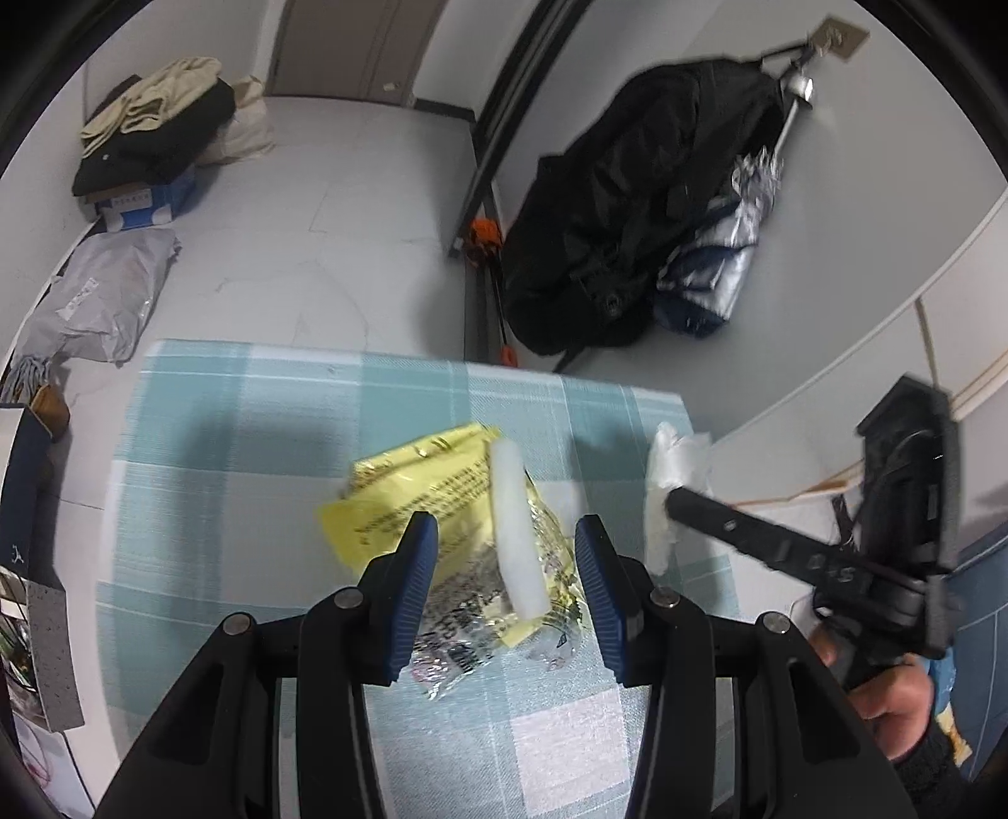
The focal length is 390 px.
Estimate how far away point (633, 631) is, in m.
0.068
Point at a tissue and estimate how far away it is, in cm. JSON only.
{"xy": [668, 479], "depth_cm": 19.3}
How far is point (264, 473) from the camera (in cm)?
17.9
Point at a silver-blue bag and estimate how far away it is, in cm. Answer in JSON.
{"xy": [719, 265], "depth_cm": 29.7}
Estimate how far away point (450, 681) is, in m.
0.168
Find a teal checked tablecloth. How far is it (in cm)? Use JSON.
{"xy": [252, 441], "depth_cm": 18.3}
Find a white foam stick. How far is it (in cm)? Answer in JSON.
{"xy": [514, 530], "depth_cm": 19.0}
